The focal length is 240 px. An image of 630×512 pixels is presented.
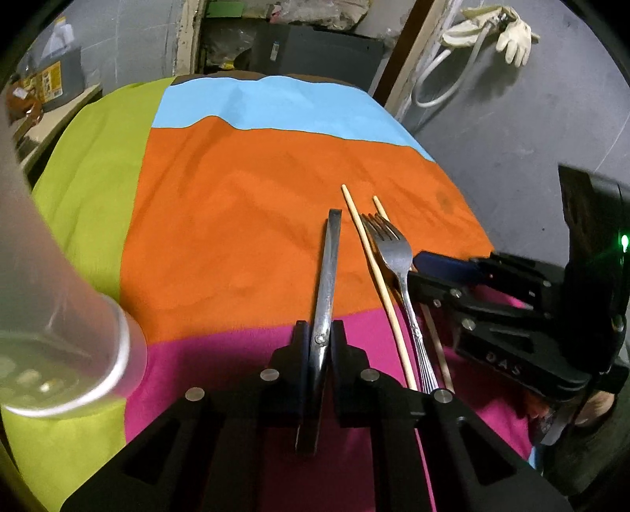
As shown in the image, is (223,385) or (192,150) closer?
(223,385)

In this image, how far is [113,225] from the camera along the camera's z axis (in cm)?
12.1

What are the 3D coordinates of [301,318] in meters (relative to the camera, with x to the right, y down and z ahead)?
(-0.008, 0.028, 0.129)

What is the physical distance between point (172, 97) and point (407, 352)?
34.8 centimetres

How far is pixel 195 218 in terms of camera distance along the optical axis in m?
0.14

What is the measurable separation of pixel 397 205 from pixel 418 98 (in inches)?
30.32

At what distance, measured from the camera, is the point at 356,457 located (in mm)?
93

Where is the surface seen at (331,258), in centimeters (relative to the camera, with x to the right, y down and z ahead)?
(0.9, -0.4, 14.6)

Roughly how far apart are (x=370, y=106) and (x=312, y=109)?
0.376 ft

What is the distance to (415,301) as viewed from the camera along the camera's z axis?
0.15 meters

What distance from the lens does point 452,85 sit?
1.810 feet

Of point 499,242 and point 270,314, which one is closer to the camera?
point 270,314

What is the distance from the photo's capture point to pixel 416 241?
0.19 meters

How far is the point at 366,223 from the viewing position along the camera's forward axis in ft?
0.58

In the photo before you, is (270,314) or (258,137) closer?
(270,314)

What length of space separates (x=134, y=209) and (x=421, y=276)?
0.20 meters

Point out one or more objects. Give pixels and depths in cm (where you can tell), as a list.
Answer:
- cloth (244, 204): 15.7 cm
- grey floor (512, 129)
- metal fork (398, 272): 15.1 cm
- frosted glass cup (60, 314)

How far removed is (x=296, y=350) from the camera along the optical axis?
99mm
